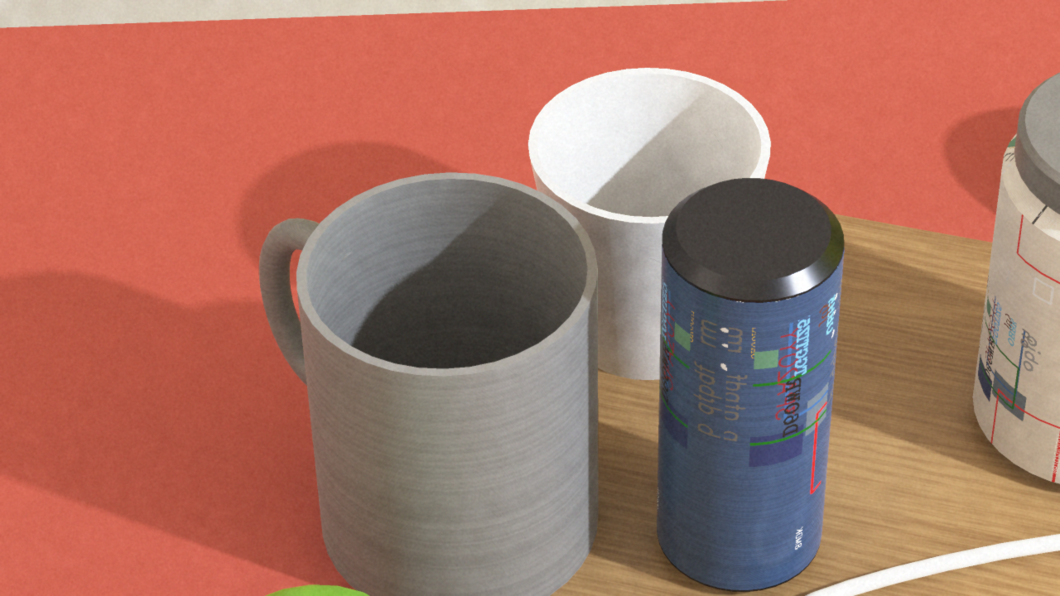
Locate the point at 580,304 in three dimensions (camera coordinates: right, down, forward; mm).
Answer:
(15, 2, 817)

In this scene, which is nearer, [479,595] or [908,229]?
[479,595]

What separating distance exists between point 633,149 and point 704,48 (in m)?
0.139

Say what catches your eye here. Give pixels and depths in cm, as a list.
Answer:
- cup [640, 172]: 96.2 cm

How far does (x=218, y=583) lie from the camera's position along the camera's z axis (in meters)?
0.885

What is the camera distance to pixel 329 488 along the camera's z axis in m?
0.861

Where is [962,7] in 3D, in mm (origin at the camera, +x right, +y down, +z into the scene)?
(172, -116, 1099)

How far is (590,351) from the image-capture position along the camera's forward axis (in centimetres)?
83.3

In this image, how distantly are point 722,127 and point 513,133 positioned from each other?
130 millimetres

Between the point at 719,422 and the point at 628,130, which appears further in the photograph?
the point at 628,130

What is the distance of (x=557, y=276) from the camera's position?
866 millimetres

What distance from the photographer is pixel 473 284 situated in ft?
2.920

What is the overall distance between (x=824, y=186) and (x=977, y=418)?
0.134 metres

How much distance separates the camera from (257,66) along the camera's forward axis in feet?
3.543

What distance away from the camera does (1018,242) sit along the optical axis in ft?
2.804

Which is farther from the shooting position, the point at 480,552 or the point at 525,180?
the point at 525,180

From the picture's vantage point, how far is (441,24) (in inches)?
43.20

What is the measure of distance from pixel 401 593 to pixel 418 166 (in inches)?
8.63
